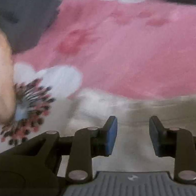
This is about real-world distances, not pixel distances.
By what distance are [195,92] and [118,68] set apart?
0.130 metres

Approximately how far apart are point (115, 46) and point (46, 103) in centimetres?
17.9

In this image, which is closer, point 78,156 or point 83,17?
point 78,156

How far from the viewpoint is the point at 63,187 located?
0.060m

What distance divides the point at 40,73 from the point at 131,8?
0.353 meters

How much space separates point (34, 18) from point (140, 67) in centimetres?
28.7

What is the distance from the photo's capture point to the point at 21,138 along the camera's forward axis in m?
0.239

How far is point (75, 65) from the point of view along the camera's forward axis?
0.338m

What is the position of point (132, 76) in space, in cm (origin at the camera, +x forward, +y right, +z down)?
(28.5, 5.3, -3.4)

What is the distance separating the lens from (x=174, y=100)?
207 mm

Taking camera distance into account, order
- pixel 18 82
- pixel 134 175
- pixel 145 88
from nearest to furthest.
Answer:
pixel 134 175, pixel 145 88, pixel 18 82

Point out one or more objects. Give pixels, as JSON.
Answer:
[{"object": "trousers", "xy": [142, 107]}]

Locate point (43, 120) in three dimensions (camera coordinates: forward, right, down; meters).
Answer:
(0.255, -0.078, 0.033)

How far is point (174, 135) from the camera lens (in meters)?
0.093

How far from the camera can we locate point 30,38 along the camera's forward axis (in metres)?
0.407

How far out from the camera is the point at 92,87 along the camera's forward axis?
286 millimetres

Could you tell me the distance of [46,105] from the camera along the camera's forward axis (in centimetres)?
27.7
